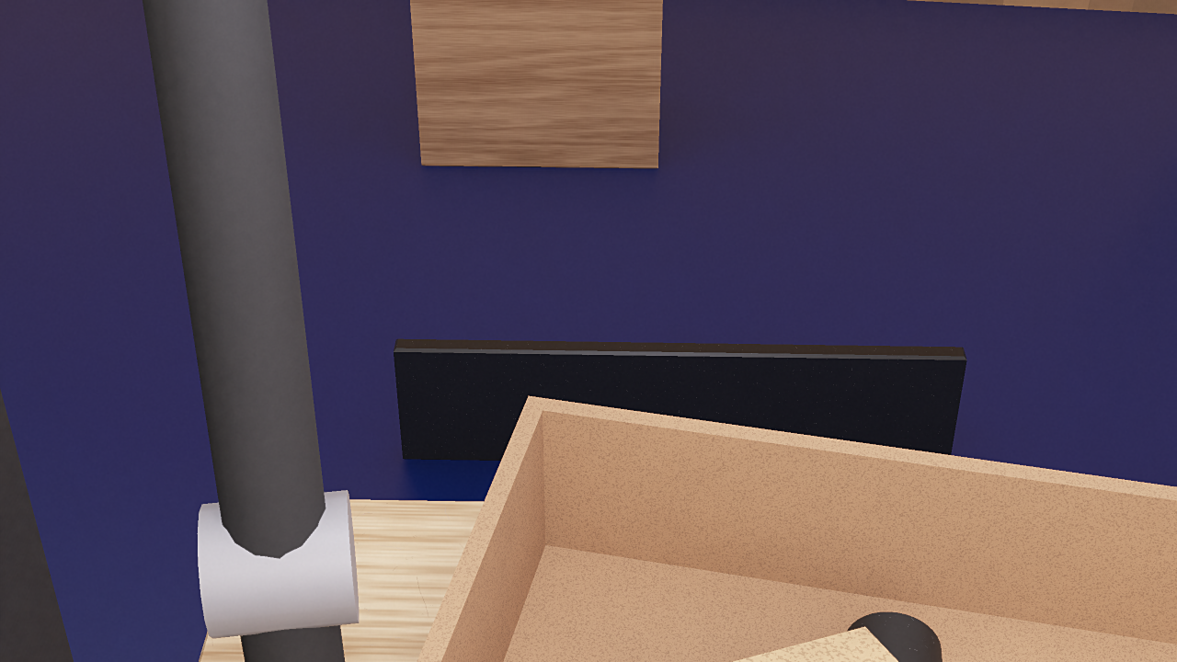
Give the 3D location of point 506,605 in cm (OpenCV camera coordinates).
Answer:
(-5.1, 17.0, 100.1)

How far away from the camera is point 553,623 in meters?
1.04

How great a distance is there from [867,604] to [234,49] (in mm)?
588

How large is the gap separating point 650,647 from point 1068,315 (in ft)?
6.26

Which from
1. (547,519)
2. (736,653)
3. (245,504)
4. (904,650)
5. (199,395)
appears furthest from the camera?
(199,395)

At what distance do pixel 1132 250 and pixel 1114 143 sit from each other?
0.40 m

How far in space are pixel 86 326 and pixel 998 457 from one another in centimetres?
150.7

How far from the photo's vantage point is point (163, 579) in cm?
223.6

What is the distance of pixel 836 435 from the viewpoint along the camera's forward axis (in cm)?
239.2

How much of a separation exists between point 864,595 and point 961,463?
0.13 metres

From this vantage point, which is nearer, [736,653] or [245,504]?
[245,504]

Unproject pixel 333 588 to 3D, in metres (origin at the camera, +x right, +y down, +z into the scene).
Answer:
(-0.124, 0.125, 0.785)

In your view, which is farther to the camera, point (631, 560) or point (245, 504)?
point (631, 560)

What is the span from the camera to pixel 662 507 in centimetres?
105.7

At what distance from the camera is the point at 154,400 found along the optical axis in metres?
2.56

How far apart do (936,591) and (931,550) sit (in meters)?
0.04

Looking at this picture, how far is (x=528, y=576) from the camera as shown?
1.06m

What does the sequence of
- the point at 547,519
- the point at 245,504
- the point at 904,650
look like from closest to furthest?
the point at 245,504, the point at 904,650, the point at 547,519

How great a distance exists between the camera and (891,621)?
945mm

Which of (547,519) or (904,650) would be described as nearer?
(904,650)

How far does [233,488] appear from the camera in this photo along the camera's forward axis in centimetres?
76.5

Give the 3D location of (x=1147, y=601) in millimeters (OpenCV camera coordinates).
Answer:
(350, 170, 1012)

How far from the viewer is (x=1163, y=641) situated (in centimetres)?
102.7
